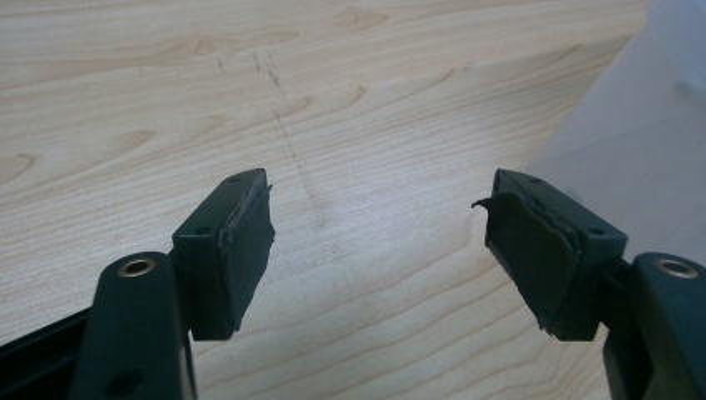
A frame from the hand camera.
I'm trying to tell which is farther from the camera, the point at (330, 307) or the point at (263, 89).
The point at (263, 89) sits farther back.
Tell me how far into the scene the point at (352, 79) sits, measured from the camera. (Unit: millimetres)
Its depth is about 216 millimetres.
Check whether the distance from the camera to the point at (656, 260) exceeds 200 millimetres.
no
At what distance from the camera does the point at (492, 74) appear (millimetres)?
The point at (492, 74) sits about 235 millimetres away.
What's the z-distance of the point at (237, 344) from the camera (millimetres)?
It's about 134 millimetres away.
